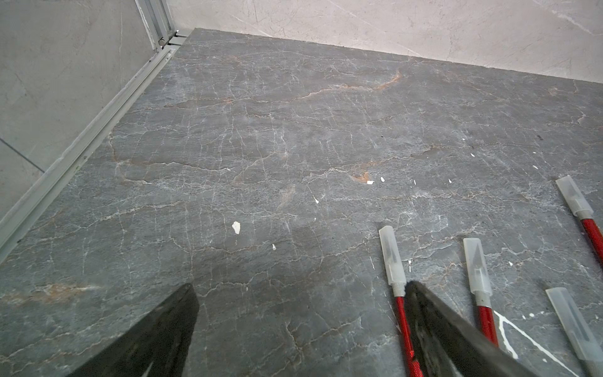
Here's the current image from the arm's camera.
Distance of pixel column 291, row 146 from the lens?
A. 22 centimeters B. 12 centimeters
A.

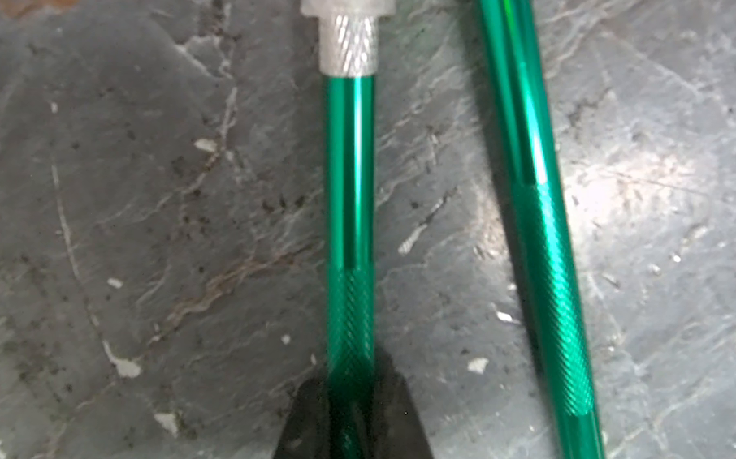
Distance of the green carving knife located at column 352, row 195 from the lens?
A. 5 centimeters B. 8 centimeters
B.

